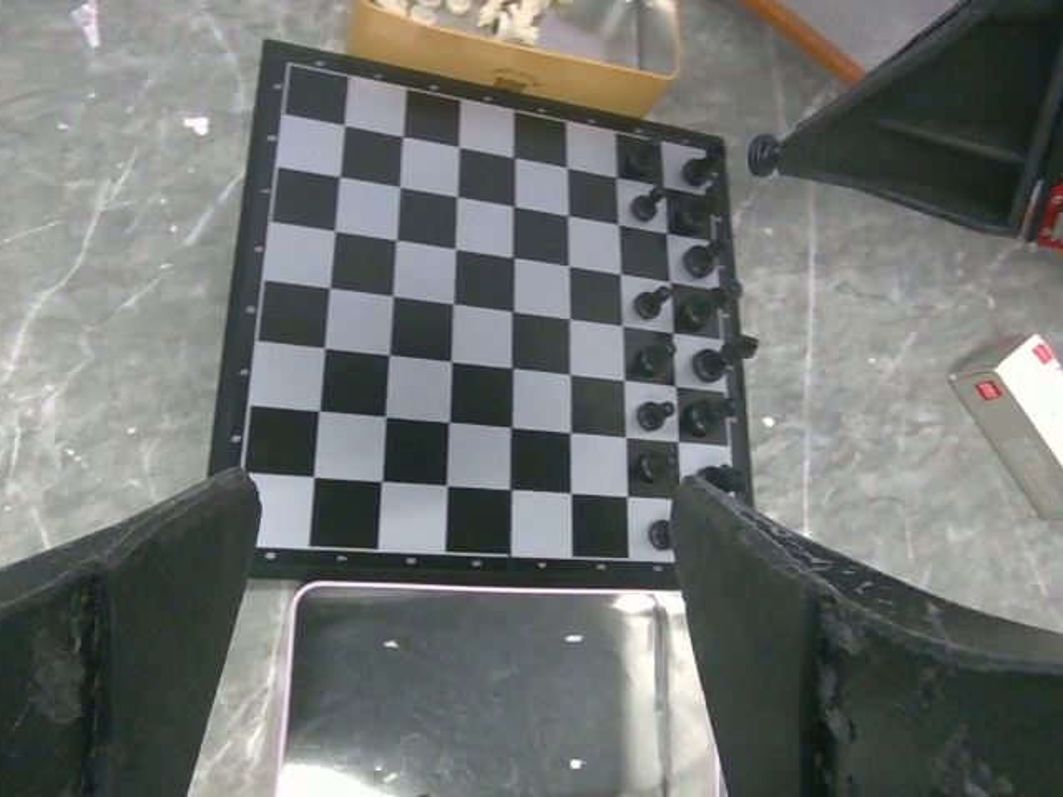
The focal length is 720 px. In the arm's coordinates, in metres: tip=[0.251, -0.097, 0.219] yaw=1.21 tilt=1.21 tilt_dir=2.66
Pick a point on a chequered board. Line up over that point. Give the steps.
Chequered board: pixel (450, 258)
Spot straight below the gripper: (355, 563)
Offset right in the image ≈ 0.039 m
Offset up in the image ≈ 0.159 m
Image right, in the arm's axes = (cos(yaw), sin(yaw)) = (cos(1.21), sin(1.21)) = (0.353, 0.936)
Image up, in the arm's axes = (-sin(yaw), cos(yaw)) = (-0.936, 0.353)
Move = offset right × image right + offset up × image up = 0.039 × (0.353, 0.936) + 0.159 × (-0.936, 0.353) = (-0.135, 0.093) m
Target = tip + move = (0.251, -0.097) + (-0.135, 0.093) = (0.116, -0.004) m
Length of the move = √((-0.135)² + 0.093²) = 0.164 m
Lined up before moving (within 0.02 m)? 0.164 ≥ 0.02, so no
